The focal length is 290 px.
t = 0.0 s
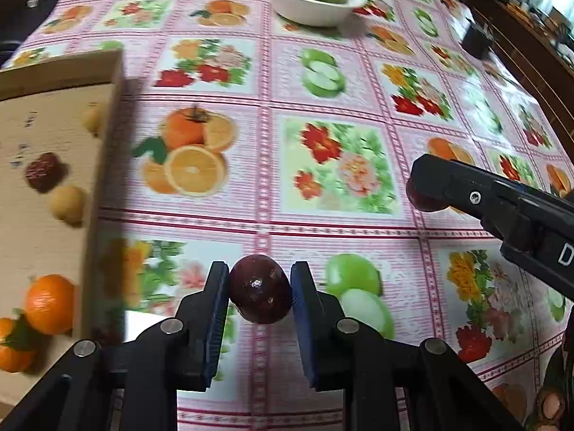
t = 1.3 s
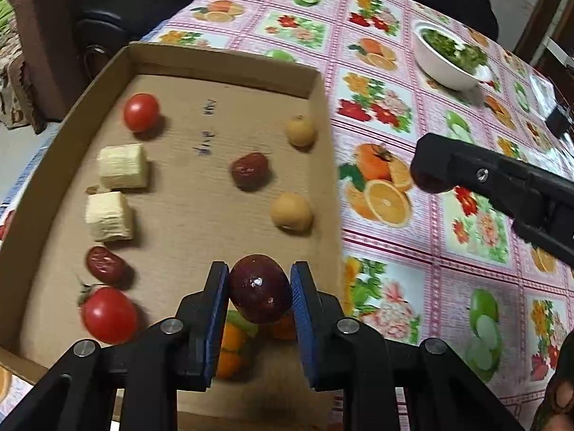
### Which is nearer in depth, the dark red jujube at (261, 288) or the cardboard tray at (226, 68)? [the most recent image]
The dark red jujube is in front.

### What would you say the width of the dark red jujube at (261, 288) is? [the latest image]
The dark red jujube at (261, 288): about 2.4 centimetres.

